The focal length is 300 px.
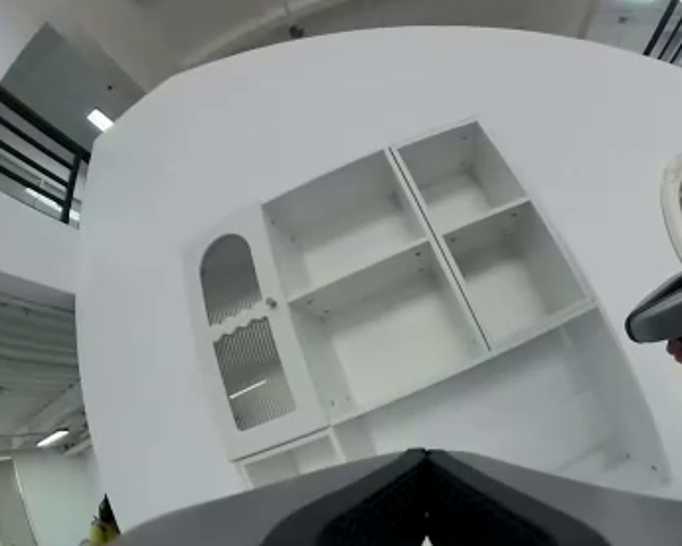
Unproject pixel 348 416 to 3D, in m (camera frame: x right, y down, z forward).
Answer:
(0.008, 0.328, 0.646)

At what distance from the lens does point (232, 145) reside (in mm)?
1384

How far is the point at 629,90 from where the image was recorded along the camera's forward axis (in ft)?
2.956

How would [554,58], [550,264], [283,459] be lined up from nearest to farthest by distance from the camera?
[550,264] < [283,459] < [554,58]

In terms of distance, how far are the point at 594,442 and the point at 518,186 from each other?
0.807 metres

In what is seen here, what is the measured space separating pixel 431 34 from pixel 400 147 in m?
1.050

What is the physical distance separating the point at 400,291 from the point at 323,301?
0.252m

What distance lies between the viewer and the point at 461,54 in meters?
1.210

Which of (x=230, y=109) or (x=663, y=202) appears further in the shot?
(x=230, y=109)

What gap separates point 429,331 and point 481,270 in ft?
0.843

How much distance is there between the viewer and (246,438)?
68.7 centimetres

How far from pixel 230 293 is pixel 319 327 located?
0.274m

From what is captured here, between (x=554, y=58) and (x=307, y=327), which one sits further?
(x=554, y=58)

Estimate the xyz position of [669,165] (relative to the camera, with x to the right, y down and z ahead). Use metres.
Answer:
(1.284, -0.511, 0.737)

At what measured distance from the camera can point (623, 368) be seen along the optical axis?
49.1cm

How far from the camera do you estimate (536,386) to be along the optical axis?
71.3cm

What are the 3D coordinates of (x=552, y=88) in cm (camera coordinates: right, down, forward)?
(87.1, -86.6, 101.5)

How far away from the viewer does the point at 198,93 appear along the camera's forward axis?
1.682 metres

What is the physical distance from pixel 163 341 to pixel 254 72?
144.8cm

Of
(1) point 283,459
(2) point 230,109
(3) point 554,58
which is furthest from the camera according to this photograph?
(2) point 230,109

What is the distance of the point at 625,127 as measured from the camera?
856 mm

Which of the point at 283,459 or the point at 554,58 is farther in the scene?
the point at 554,58

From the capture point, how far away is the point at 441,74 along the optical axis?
3.904ft
